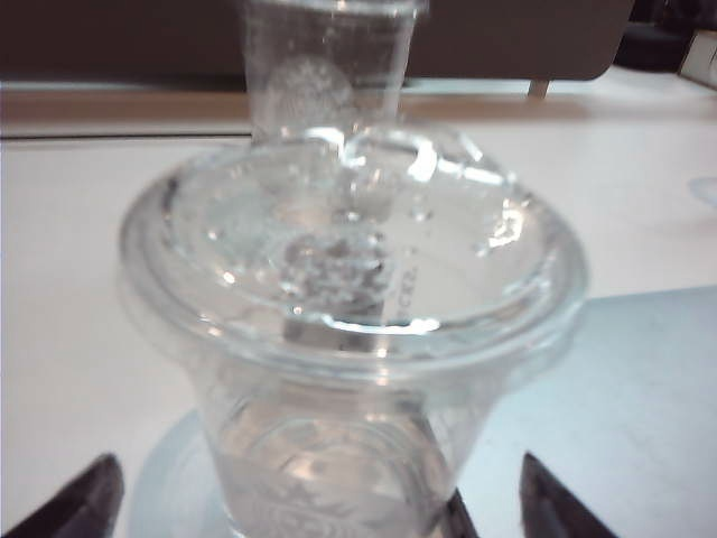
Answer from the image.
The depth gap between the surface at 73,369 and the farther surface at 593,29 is 42 cm.
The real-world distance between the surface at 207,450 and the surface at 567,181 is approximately 39 cm.
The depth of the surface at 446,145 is 51 cm.
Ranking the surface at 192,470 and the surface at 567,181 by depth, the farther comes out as the surface at 567,181.
